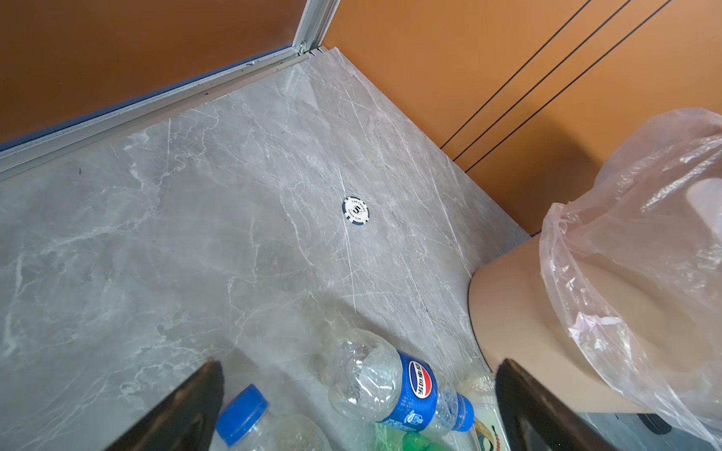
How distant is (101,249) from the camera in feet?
0.702

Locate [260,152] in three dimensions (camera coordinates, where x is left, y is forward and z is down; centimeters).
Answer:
(12.0, 33.4, -8.1)

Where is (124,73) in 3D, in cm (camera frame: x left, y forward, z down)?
(25.6, 30.0, -15.5)

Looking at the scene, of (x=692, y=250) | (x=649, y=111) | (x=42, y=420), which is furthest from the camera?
(x=649, y=111)

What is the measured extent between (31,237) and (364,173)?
332 millimetres

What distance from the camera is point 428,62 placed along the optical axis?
1.687 ft

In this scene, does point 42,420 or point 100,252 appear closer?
point 42,420

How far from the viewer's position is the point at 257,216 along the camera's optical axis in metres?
0.294

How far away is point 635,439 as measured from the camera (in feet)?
1.527

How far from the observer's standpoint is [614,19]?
391 mm

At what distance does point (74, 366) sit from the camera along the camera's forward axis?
0.592 ft

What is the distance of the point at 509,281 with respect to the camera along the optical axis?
354mm

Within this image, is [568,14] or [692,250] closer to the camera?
[692,250]

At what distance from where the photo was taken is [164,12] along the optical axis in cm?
29.5

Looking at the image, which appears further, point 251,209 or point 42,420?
point 251,209

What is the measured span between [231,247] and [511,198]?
562 millimetres

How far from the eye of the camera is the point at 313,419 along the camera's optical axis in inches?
9.36

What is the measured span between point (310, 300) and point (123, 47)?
1.012 ft

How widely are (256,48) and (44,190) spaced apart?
0.365 metres

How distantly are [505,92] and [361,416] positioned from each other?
1.703ft

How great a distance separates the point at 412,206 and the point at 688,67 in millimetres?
424

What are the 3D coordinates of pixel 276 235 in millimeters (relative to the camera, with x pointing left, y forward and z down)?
(88, 295, 9)

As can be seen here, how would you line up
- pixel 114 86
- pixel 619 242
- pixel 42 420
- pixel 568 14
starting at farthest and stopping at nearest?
pixel 568 14
pixel 114 86
pixel 619 242
pixel 42 420
